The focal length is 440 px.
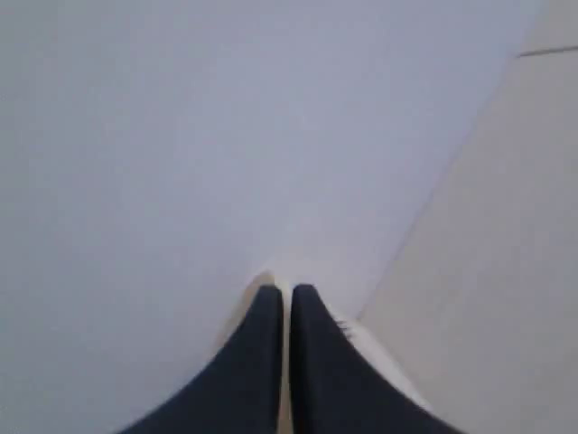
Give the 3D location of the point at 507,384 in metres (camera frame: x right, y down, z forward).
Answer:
(0.166, 0.141, 0.339)

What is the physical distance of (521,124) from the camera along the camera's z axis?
0.464 metres

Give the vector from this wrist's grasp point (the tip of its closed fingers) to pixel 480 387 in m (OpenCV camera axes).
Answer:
(0.155, 0.119, 0.237)

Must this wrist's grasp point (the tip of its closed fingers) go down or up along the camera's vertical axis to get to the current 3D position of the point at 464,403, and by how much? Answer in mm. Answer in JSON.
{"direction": "down", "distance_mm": 135}

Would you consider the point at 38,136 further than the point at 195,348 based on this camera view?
No

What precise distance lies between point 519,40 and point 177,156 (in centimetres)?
42.7

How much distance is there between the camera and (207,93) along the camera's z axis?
1.524ft

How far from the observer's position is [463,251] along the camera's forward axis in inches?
17.54

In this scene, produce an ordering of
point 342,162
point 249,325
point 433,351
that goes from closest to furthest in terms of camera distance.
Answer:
point 249,325
point 433,351
point 342,162

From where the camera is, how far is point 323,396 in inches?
2.69

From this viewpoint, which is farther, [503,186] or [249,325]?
[503,186]

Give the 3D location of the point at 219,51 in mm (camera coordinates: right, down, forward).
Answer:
(-69, -150, 459)

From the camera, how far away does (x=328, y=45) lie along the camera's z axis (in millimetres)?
486

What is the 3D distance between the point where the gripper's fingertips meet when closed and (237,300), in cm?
41.6

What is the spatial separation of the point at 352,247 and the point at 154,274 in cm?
23.3

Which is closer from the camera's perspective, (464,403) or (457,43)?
(464,403)

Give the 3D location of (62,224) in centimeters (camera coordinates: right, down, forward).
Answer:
(-23.0, 2.7, 45.9)

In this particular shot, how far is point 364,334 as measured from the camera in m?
0.517

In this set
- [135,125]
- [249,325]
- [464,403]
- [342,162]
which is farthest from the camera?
[342,162]

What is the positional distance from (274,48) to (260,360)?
43.5cm

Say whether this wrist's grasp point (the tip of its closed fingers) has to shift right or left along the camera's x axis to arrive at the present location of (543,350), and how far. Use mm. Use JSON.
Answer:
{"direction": "right", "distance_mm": 187}

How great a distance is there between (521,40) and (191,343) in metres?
0.532

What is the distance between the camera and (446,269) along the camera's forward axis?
0.455 meters

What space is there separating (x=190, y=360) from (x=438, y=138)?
15.65 inches

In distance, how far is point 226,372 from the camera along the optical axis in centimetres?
7.6

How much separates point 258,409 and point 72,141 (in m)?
0.439

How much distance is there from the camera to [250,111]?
1.574 feet
